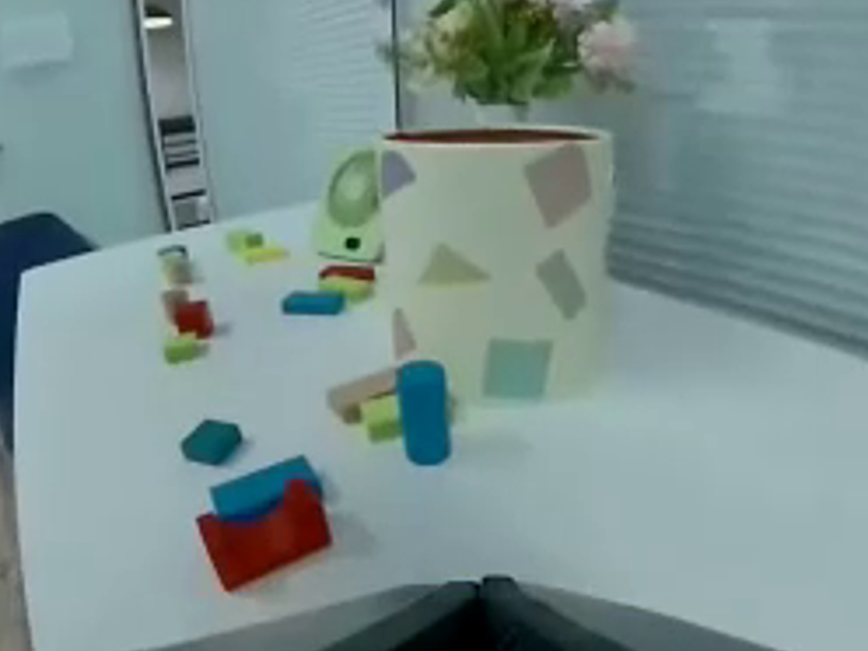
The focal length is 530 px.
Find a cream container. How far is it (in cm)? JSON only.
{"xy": [498, 264], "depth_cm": 34.1}
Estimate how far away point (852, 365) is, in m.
0.427
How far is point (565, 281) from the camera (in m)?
0.359
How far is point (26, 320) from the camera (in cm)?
55.3
